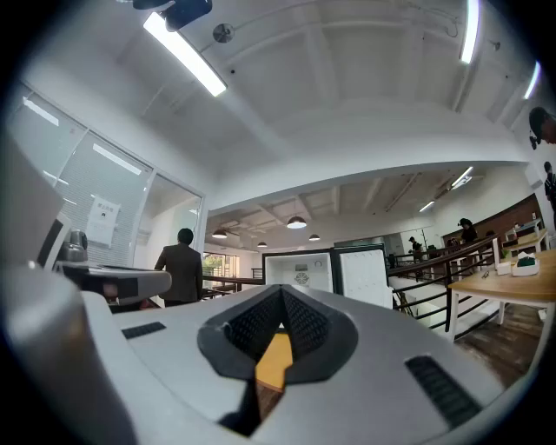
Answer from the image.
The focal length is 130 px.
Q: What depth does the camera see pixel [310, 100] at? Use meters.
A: 1.785 m
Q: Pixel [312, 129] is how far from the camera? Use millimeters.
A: 1866 mm
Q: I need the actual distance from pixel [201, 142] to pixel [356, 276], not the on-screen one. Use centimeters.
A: 320.2 cm
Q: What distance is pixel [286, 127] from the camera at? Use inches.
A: 82.7 in
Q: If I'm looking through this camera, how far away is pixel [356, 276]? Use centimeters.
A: 60.3 cm
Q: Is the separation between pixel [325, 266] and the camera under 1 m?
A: Yes
